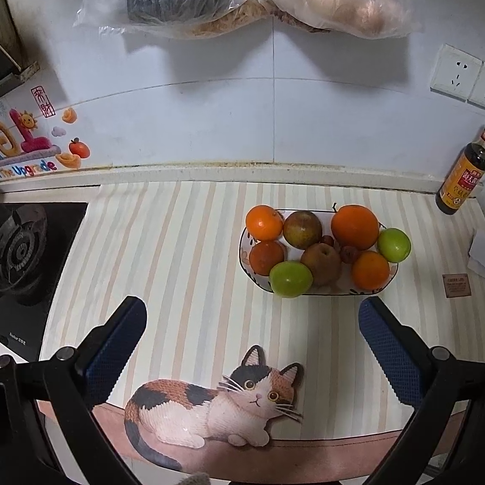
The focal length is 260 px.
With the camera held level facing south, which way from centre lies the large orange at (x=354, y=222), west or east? West
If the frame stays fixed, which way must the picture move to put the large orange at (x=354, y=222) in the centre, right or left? Left
